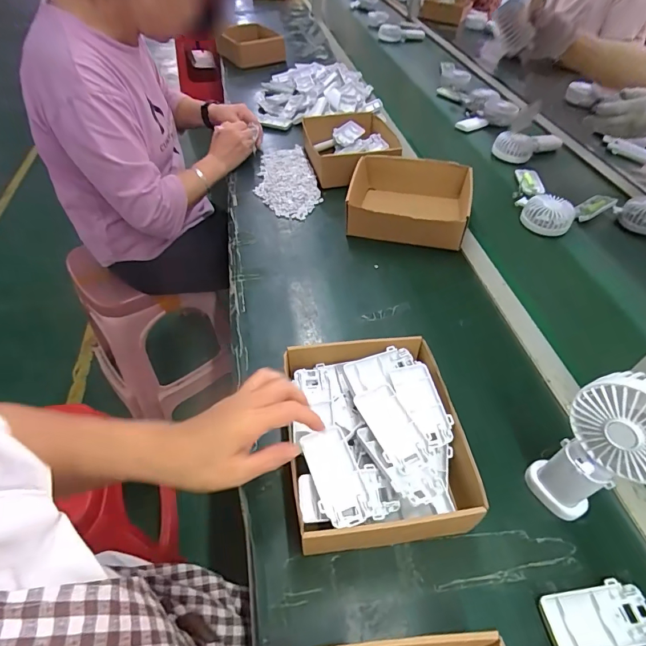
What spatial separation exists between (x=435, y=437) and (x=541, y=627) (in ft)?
0.60

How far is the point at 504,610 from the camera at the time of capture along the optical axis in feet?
1.22

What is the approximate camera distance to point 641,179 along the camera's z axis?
3.050 ft

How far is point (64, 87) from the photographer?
63.4 cm

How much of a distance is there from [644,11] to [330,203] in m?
1.33

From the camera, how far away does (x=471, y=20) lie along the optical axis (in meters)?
1.64

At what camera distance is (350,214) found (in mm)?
699

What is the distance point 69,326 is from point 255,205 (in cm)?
116.9

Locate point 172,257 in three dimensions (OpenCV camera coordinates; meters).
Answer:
(-0.361, -0.157, 0.966)

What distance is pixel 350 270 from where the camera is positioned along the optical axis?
67.1 cm

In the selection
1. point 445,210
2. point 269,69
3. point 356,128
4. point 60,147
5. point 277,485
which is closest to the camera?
point 277,485

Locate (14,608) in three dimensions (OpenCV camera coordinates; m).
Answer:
(-0.151, 0.140, 0.197)

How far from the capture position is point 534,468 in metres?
0.45

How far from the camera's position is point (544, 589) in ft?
1.26

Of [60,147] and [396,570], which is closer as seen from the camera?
[396,570]

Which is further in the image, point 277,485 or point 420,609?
point 277,485

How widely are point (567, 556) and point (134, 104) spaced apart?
2.865 ft

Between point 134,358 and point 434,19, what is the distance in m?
1.87

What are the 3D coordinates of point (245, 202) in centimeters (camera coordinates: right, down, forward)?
(-15.4, -23.9, 80.0)

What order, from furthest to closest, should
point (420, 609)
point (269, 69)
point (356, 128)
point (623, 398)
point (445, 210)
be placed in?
point (269, 69)
point (356, 128)
point (445, 210)
point (420, 609)
point (623, 398)

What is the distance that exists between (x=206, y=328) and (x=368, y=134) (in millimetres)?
926

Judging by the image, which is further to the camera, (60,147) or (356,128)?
(356,128)

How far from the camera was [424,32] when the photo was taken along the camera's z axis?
1533 millimetres
